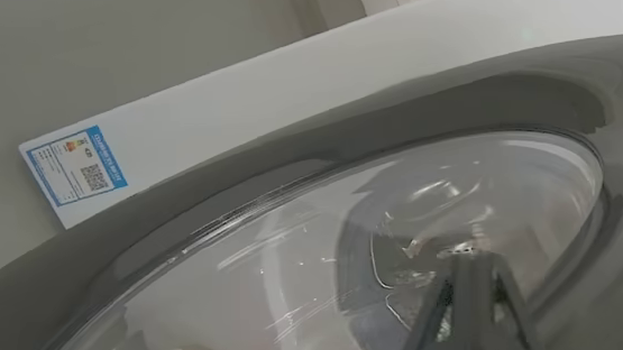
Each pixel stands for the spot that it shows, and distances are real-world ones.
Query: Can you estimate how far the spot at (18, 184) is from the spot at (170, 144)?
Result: 21.5 centimeters
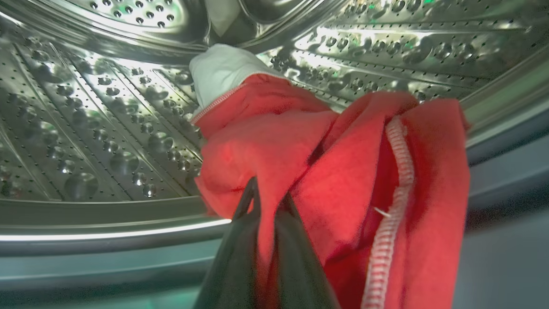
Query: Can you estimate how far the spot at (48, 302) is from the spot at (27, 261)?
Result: 2.7 centimeters
